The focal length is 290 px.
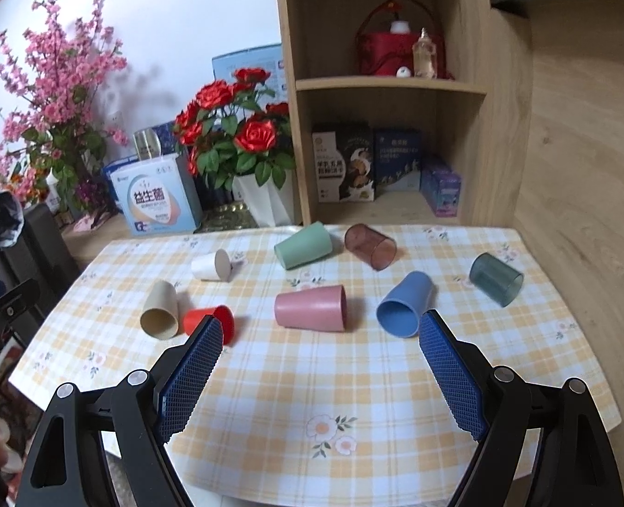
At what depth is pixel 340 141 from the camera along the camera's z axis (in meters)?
0.761

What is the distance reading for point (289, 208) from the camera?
700 millimetres

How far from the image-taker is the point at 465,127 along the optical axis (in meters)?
0.598

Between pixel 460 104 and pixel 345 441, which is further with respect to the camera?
pixel 460 104

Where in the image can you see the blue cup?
[405, 304]

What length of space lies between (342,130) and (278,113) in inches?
8.83

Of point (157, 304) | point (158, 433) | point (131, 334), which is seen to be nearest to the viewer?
point (158, 433)

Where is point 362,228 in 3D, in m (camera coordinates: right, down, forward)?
(0.104, -0.050, 0.577)

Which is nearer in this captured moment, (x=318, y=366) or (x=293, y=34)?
(x=318, y=366)

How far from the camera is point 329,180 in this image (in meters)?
0.830

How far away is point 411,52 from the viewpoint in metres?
0.568

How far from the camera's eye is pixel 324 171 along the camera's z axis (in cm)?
81.4

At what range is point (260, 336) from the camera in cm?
44.9

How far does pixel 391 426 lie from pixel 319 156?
70.0 centimetres

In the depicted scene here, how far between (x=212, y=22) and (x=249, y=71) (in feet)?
1.516

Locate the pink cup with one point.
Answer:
(311, 309)

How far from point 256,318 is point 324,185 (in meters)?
0.494

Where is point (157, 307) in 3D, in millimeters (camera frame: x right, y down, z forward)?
(-258, 92, 422)

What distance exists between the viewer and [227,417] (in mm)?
332
